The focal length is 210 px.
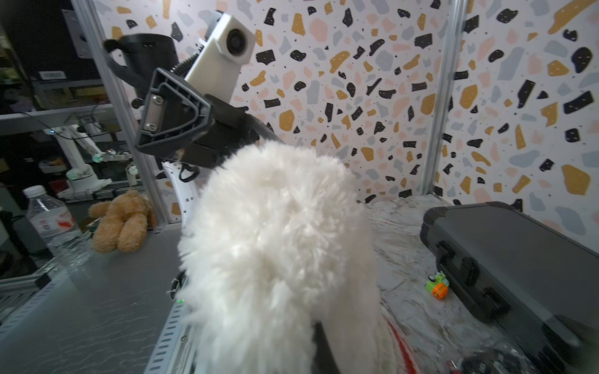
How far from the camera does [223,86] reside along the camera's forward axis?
23.2 cm

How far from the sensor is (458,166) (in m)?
0.710

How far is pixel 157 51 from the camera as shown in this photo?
0.235 m

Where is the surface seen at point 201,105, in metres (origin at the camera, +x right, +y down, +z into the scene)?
(-0.066, -0.052, 0.148)

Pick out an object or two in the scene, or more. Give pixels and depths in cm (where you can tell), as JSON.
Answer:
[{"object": "water bottle", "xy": [51, 223]}, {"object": "brown plush", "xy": [122, 223], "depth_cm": 65.5}]

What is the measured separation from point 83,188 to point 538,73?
1.695 m

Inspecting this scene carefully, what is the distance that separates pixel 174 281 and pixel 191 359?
0.647 ft

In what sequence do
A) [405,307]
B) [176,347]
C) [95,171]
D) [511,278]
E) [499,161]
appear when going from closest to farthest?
[511,278] < [176,347] < [405,307] < [499,161] < [95,171]

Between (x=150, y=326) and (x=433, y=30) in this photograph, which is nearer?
(x=150, y=326)

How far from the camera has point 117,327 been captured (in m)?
0.429

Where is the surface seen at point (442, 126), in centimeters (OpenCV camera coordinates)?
(52.8, -19.6, 75.1)

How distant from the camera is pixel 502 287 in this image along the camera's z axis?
1.143 feet

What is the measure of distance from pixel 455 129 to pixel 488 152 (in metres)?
0.133

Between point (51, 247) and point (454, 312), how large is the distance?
0.984 meters

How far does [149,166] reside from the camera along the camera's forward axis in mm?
701

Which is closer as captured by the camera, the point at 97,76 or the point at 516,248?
the point at 516,248

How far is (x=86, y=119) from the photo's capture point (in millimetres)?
759

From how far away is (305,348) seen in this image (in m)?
0.063
